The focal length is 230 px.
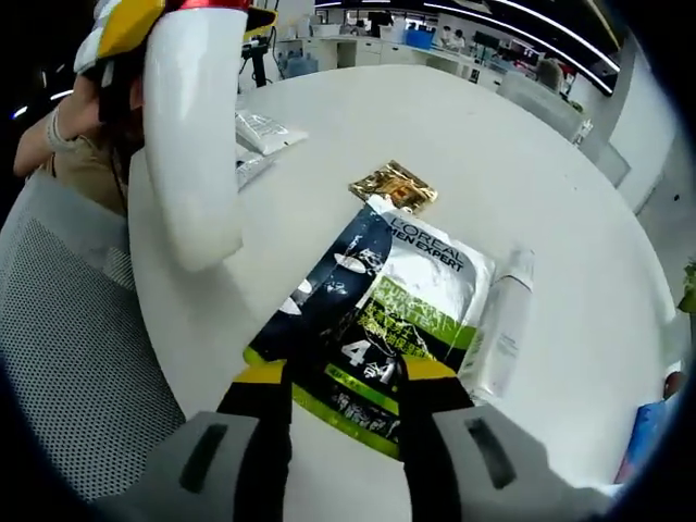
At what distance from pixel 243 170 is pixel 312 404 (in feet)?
0.738

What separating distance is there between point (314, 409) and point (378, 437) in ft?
0.131

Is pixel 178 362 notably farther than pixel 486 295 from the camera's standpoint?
No

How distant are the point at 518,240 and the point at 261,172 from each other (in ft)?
0.873

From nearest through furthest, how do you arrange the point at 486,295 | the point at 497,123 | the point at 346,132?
the point at 486,295 → the point at 346,132 → the point at 497,123

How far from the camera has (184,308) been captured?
0.450 feet

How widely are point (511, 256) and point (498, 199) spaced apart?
0.077 meters

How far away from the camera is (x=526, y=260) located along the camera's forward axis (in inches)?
6.38

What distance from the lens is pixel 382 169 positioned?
0.219 meters

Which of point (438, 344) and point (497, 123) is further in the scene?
point (497, 123)

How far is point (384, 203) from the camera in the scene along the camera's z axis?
0.190 meters

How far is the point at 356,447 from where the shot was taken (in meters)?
0.096

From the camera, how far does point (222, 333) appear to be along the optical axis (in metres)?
0.130

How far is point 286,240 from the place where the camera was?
17.0 cm

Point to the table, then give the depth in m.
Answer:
[522,153], 0.281 m

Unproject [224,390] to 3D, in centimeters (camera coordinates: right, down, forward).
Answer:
(-7.5, 8.1, 11.0)

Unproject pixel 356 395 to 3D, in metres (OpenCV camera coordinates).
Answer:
(0.006, 0.075, 0.111)

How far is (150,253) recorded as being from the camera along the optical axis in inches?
6.39
